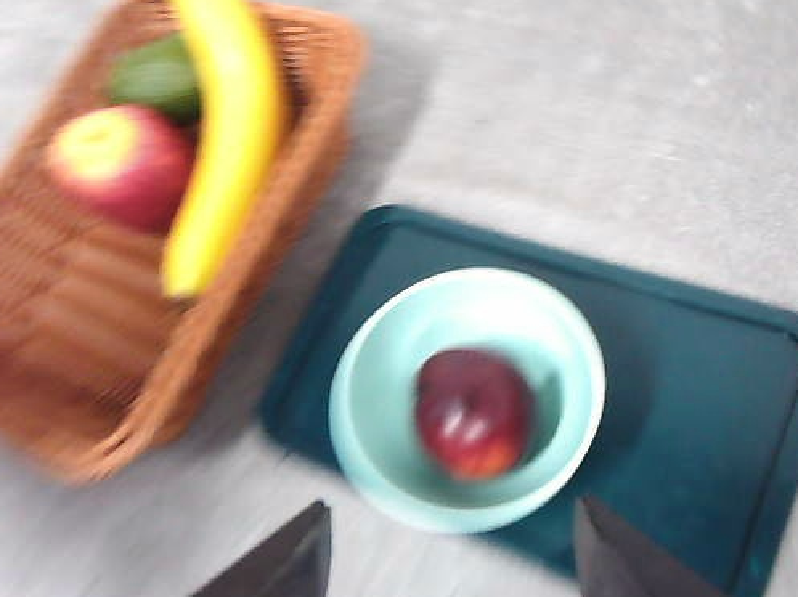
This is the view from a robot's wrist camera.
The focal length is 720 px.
The dark tray located at x=713, y=393 is the destination. Which way should the wicker basket located at x=101, y=310 be pushed: left or right? right
In the image, does the green fruit located at x=158, y=79 appear to the left of the gripper? True or false? true
Compared with the dark maroon plum located at x=472, y=411, is the dark tray located at x=713, y=393 on the right or the left in the picture? right
To get to the green fruit located at x=158, y=79, what vertical direction in the photo does the dark maroon plum located at x=472, y=411 need to move in? up
